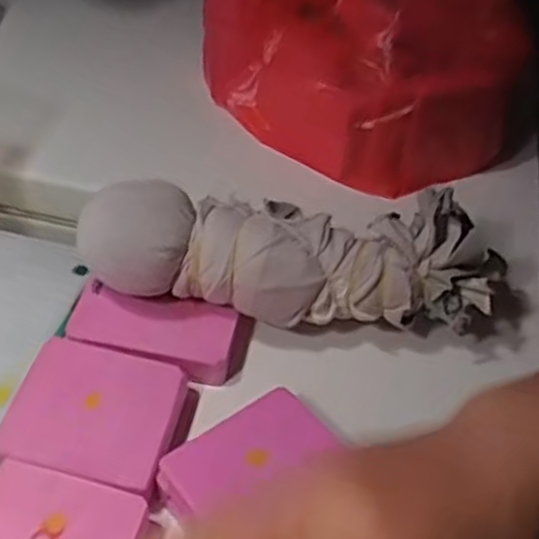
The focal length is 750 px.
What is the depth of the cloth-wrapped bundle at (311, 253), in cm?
39.8
